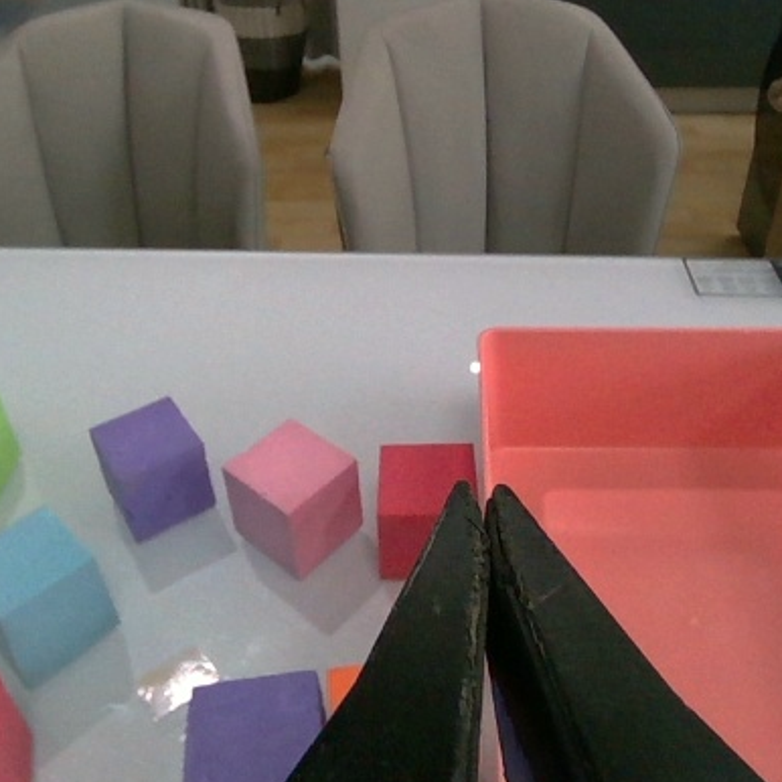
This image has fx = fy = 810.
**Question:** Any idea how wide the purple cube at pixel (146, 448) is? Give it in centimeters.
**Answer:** I'd say 6.5 cm.

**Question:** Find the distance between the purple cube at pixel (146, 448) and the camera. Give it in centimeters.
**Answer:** That's 52.1 cm.

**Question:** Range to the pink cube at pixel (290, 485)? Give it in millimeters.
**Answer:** Approximately 492 mm.

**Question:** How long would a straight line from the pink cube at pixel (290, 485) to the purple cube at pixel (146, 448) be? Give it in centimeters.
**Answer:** Roughly 10.4 cm in a straight line.

